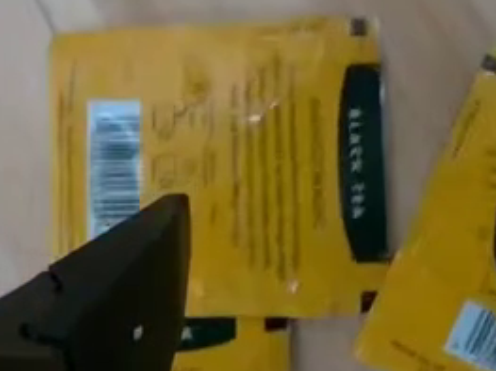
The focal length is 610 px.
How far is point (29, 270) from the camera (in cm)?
14.2
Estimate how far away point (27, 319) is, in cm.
6.3
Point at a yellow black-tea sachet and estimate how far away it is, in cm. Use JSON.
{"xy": [221, 166], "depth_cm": 13.7}
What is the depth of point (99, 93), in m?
0.141
